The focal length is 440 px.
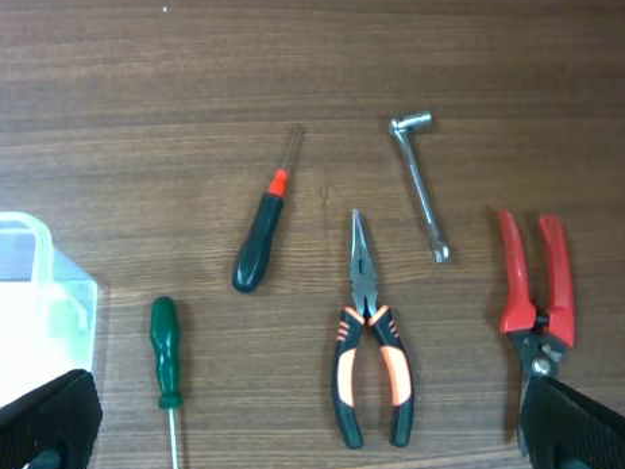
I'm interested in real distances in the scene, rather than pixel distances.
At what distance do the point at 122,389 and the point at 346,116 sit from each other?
0.27 m

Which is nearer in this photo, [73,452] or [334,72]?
[73,452]

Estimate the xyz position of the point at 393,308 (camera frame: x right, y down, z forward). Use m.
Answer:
(0.059, 0.054, 0.320)

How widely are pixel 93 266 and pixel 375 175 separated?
22.7cm

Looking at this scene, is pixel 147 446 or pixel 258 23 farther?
pixel 258 23

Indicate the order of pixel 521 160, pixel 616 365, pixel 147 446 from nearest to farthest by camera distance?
pixel 147 446 → pixel 616 365 → pixel 521 160

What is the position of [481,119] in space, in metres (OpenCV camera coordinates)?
(0.147, -0.100, 0.382)

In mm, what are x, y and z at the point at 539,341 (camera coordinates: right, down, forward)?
(158, 74, 305)

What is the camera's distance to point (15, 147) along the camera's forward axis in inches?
13.75

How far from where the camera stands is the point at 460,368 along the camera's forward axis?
12.10 inches

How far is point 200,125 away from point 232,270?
134mm

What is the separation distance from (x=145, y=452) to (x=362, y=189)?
240 millimetres

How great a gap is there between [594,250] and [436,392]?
0.566 ft

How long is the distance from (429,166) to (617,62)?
0.23 metres

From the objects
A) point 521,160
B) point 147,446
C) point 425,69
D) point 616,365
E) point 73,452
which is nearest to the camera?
point 73,452

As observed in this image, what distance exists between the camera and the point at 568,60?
0.41m

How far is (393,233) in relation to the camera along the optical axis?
1.117 ft

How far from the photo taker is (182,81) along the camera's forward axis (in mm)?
380

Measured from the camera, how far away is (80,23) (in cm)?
39.6

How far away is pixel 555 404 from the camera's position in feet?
0.27

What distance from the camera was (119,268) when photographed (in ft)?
1.05

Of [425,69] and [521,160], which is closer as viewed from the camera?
[521,160]

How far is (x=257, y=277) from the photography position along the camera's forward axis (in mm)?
309
